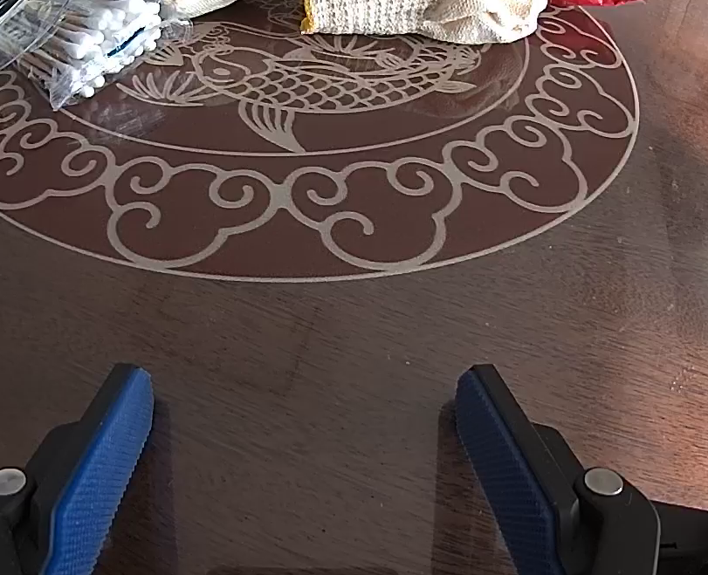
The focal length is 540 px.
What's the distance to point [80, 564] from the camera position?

6.8 centimetres.

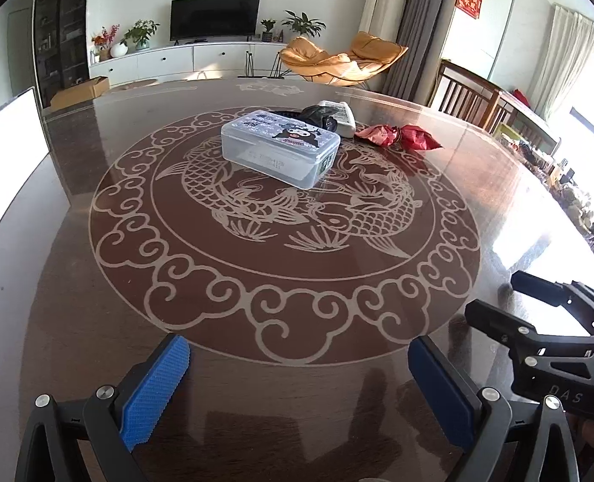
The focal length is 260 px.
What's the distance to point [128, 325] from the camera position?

11.2 centimetres.

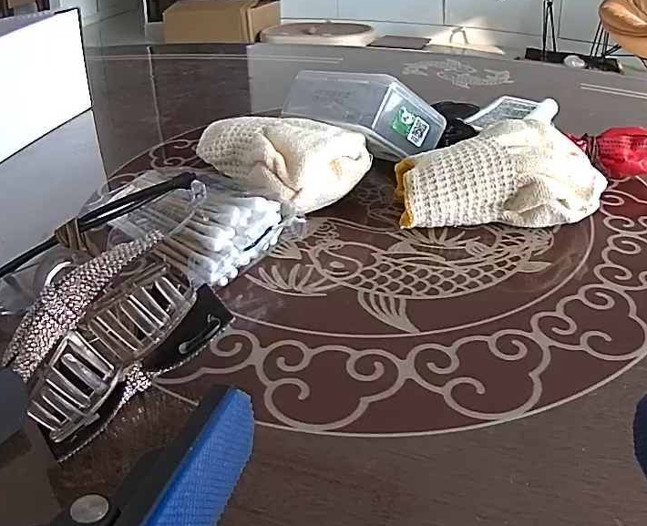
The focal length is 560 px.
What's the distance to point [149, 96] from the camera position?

51.8 centimetres.

